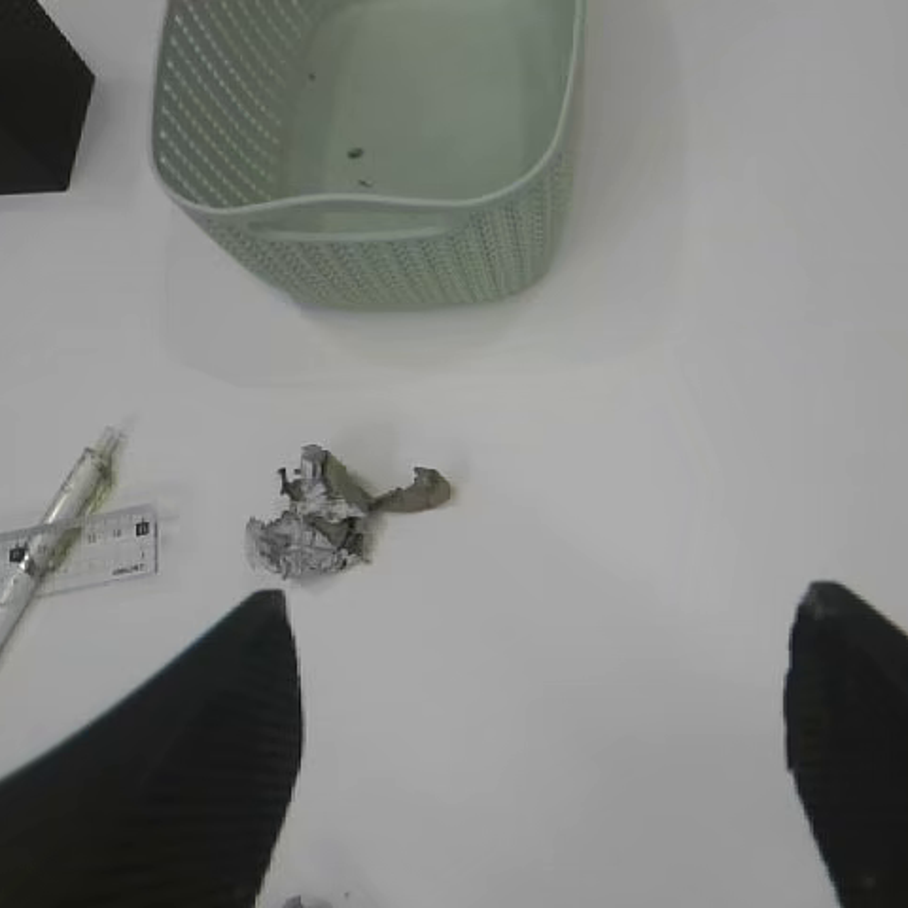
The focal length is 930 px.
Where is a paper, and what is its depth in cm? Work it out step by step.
Pixel: (318, 538)
Opposite edges: (302, 454), (368, 548)
Size in pixels = √((368 − 302)² + (548 − 454)²) = 115 px
Actual size ≈ 4.4 cm
Depth = focal length × actual size / size in pixels = 930 × 4.4 / 115 = 35.6 cm
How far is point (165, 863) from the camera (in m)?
0.080
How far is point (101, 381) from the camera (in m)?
0.398
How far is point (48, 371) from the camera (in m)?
0.403
